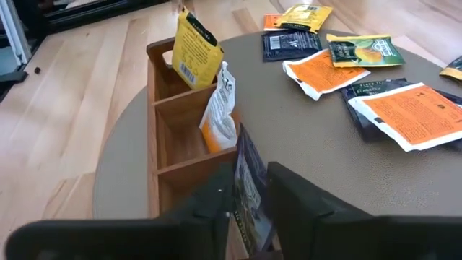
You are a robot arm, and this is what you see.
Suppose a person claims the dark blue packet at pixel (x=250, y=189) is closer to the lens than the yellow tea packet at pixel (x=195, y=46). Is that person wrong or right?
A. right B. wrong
A
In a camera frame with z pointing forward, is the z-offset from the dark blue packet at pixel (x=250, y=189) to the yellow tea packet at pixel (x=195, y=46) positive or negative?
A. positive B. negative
A
